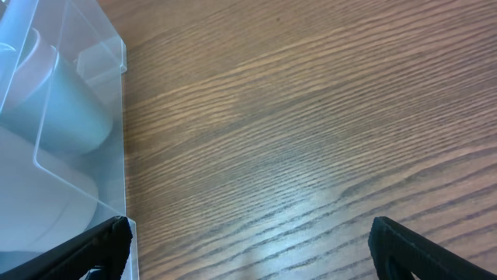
Operator: Give me the fingertip distance to the light blue cup.
Robot: 7 inches
